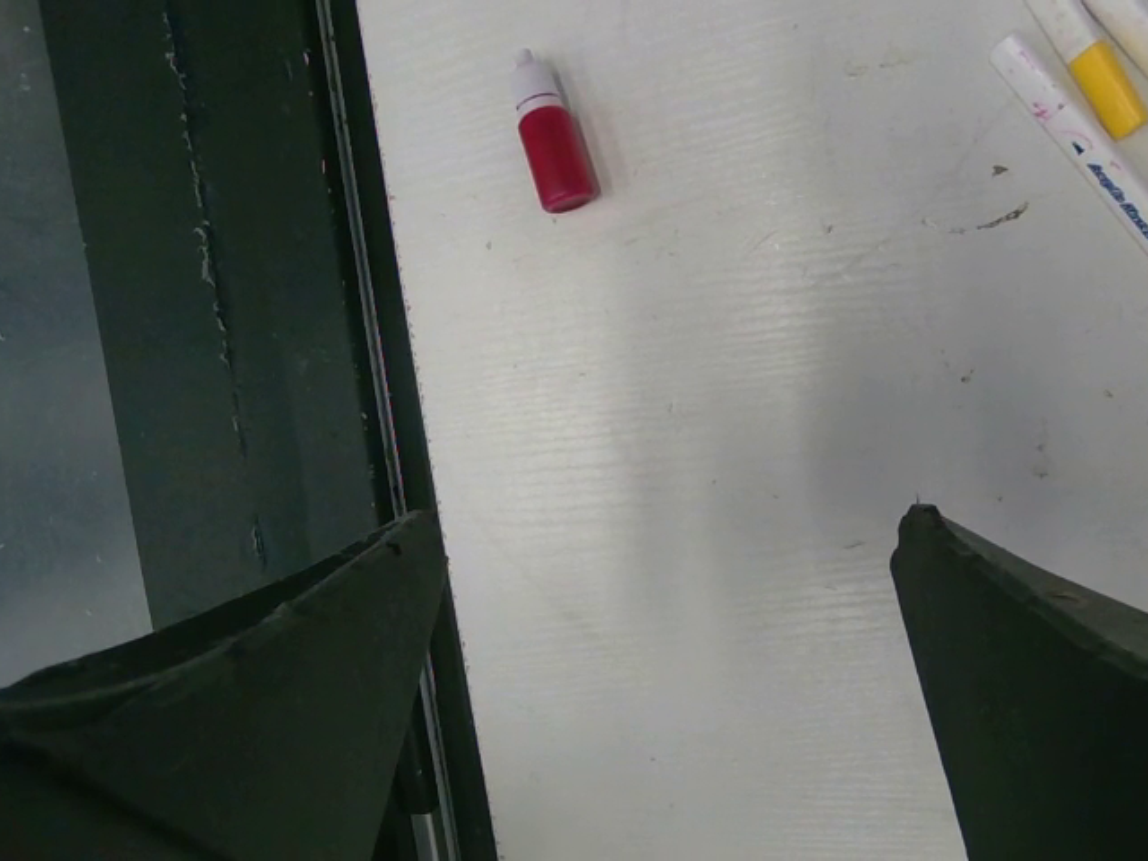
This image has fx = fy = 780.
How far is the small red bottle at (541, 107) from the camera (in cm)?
29.3
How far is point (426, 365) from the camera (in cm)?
31.9
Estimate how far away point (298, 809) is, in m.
0.092
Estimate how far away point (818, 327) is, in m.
0.284
